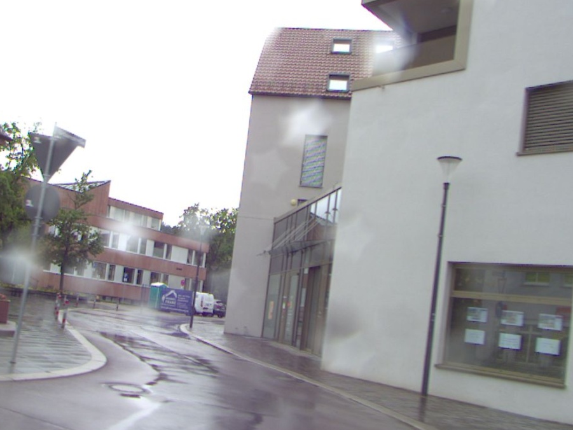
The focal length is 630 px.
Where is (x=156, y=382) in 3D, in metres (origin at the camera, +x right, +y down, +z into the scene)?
(-2.07, 2.59, 9.73)

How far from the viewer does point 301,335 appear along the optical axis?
72.7 ft

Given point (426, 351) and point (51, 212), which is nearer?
point (51, 212)

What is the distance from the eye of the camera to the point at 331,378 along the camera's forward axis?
1608 centimetres

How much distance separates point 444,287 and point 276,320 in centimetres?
1205

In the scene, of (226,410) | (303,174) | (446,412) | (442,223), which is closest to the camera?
(446,412)

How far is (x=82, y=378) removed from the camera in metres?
8.87

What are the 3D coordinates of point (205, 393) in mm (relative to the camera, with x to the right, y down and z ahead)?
(-1253, 2666, 9527)

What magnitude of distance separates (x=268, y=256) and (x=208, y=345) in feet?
30.0

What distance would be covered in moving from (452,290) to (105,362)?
8061 millimetres

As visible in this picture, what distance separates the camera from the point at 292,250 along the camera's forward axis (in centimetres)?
2508

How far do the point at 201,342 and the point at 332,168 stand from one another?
11.6m

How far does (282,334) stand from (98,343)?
37.6 feet

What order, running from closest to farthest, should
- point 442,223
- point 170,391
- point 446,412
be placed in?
point 170,391 < point 446,412 < point 442,223

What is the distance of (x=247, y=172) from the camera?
29631mm

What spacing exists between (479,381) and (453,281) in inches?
87.5

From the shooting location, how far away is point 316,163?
1173 inches

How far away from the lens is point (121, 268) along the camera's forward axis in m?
62.1

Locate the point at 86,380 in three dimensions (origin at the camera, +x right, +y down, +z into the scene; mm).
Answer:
(-2952, 2357, 8816)

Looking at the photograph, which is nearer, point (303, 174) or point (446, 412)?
point (446, 412)

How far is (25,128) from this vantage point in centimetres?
3596

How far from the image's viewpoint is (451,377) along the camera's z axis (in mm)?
14362

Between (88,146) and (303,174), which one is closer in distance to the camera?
(88,146)
